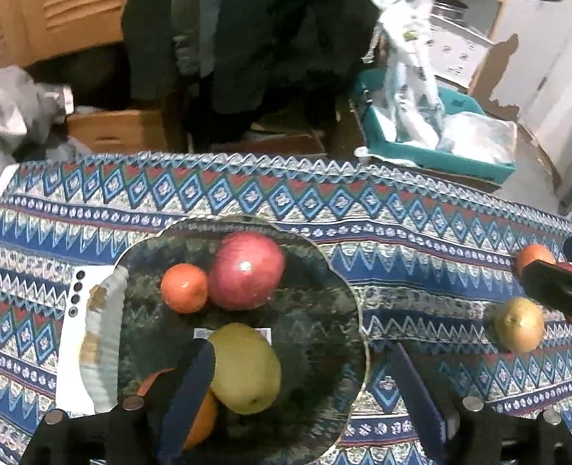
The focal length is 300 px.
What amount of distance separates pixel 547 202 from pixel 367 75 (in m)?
1.225

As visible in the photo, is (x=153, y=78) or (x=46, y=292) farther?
(x=153, y=78)

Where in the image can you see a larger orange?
(199, 415)

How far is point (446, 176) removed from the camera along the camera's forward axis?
518 millimetres

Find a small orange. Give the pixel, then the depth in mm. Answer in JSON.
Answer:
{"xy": [184, 289], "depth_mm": 251}

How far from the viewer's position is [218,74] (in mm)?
456

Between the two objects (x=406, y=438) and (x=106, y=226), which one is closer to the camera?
(x=406, y=438)

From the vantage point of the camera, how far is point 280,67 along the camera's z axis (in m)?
0.549

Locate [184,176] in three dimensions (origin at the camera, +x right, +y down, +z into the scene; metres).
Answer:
(-0.123, -0.070, 0.346)

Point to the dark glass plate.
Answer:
[353,306]

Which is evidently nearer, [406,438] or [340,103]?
[406,438]

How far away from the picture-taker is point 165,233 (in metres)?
0.309

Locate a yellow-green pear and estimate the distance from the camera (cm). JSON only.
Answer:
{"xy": [245, 369], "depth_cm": 19.2}

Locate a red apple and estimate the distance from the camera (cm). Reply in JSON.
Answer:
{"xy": [248, 272], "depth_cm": 23.5}

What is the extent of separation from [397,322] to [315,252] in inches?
4.10

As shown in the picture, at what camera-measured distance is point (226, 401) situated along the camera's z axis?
185 millimetres

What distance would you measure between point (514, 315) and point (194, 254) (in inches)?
13.96

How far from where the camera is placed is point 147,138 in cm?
71.9

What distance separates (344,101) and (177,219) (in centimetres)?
45.9

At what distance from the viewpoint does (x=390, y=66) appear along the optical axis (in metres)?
0.487

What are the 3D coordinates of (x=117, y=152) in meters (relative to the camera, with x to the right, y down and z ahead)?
(-0.487, -0.242, 0.751)

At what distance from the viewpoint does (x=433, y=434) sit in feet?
0.204
